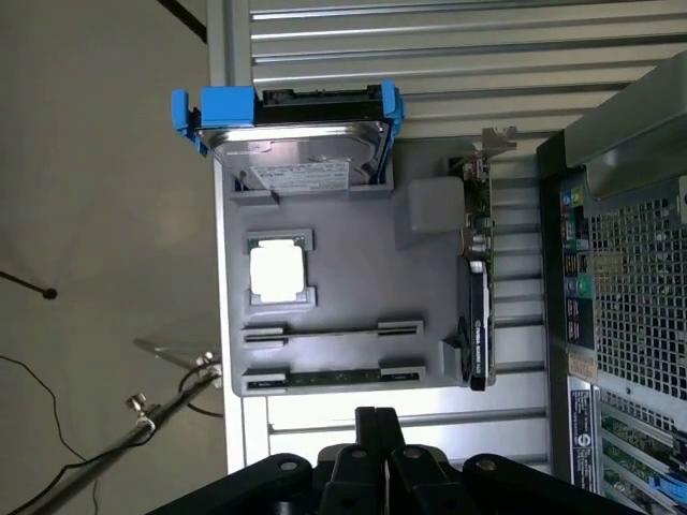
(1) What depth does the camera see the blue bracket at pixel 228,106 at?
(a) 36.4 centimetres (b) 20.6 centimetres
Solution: (b) 20.6 centimetres
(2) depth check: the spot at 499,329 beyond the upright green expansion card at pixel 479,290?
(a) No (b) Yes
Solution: (b) Yes
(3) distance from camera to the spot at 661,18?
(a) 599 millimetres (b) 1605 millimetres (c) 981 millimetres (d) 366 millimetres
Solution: (d) 366 millimetres
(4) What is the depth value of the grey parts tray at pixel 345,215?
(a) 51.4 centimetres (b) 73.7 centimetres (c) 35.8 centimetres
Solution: (c) 35.8 centimetres
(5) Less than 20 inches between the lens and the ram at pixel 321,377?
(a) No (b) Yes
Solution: (b) Yes
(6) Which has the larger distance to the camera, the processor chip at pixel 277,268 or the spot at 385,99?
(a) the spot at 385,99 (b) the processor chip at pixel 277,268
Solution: (b) the processor chip at pixel 277,268
